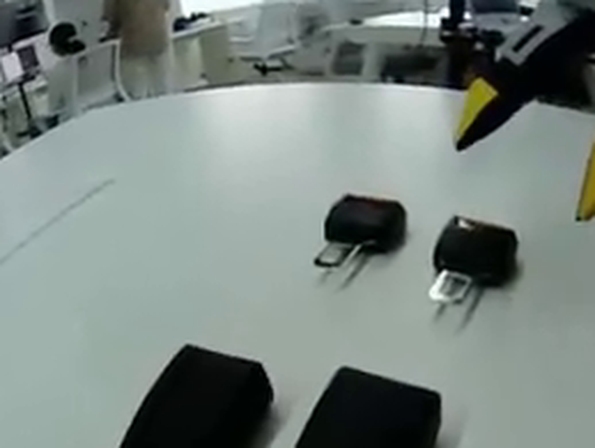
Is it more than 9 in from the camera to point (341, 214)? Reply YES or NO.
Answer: YES
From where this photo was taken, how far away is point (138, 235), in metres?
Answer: 0.423 m, roughly.
